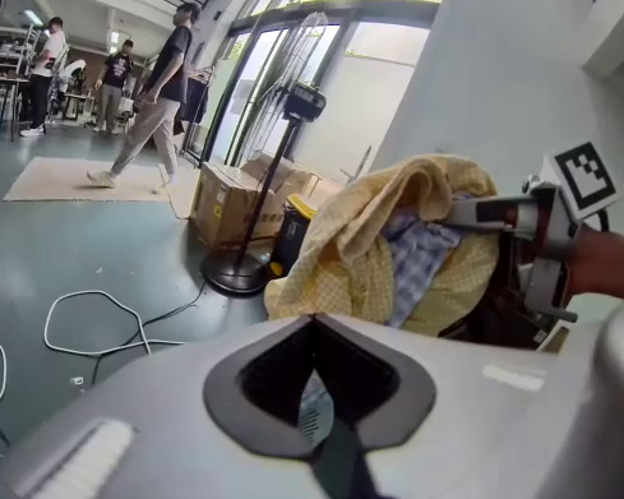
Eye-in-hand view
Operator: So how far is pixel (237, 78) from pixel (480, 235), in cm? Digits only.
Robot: 320.5
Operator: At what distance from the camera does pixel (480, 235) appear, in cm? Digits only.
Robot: 16.0
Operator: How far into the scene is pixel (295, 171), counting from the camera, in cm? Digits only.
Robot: 130.2
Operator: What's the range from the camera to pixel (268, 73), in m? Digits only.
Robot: 1.692
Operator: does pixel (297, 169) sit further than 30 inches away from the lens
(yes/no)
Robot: Yes.
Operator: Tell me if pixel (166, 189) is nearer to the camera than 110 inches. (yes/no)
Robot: Yes.
